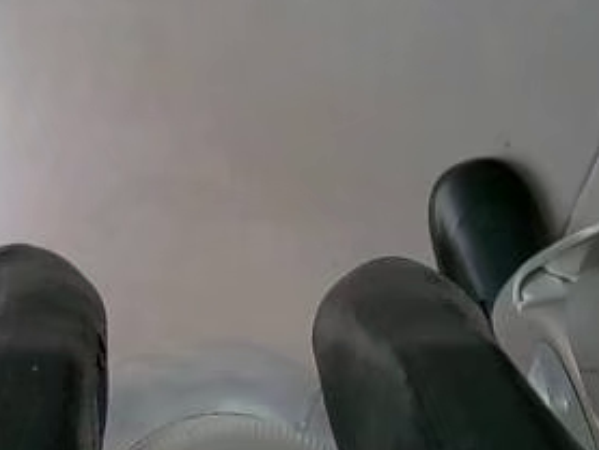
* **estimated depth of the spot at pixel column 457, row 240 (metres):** 0.622
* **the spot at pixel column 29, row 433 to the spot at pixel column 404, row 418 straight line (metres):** 0.032
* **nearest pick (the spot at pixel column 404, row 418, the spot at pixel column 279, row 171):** spot at pixel column 404, row 418
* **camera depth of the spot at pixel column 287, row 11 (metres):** 0.610
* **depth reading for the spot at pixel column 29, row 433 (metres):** 0.064
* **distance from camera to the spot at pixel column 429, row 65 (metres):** 0.613
